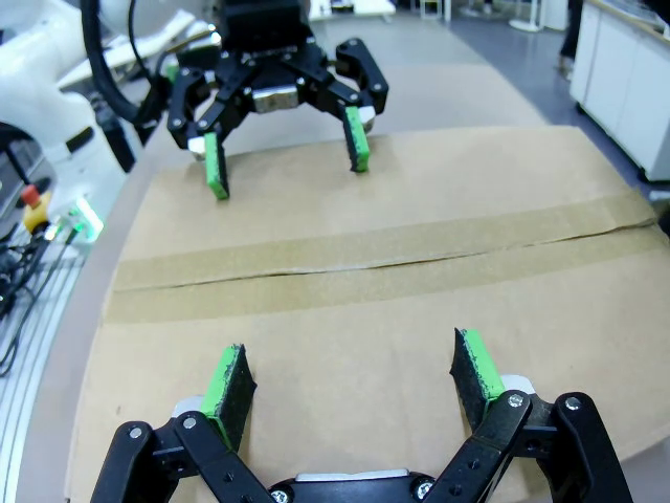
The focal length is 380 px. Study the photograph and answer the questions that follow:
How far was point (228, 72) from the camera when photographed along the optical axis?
26.1 centimetres

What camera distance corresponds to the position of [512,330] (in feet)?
0.62

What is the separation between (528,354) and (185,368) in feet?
0.62

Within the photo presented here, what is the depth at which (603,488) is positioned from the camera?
0.06 meters

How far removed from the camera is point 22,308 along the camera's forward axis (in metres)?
0.46

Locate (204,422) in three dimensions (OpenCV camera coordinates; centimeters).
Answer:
(-3.7, 4.5, 9.4)

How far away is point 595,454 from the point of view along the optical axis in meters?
0.07

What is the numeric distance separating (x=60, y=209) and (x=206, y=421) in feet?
2.00

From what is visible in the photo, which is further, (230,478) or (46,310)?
(46,310)

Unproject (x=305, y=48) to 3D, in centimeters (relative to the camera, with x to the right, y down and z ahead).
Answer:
(-2.8, -16.7, 27.0)

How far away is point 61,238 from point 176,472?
60.7 cm

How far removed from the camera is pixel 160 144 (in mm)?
524

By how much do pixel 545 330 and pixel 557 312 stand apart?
0.01m

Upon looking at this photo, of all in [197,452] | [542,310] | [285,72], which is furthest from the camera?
[285,72]

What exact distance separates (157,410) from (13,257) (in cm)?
63.3

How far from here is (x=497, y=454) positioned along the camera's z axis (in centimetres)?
7.4

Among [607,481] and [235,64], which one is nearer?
[607,481]

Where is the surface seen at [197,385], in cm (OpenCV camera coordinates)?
(-7.9, 6.9, 19.2)

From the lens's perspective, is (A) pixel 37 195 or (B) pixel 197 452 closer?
(B) pixel 197 452

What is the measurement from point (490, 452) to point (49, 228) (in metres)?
0.70

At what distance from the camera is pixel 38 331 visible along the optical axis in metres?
0.43

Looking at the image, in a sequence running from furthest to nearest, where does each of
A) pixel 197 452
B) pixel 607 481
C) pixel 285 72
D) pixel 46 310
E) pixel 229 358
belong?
1. pixel 46 310
2. pixel 285 72
3. pixel 229 358
4. pixel 197 452
5. pixel 607 481

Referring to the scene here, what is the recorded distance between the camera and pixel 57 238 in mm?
518
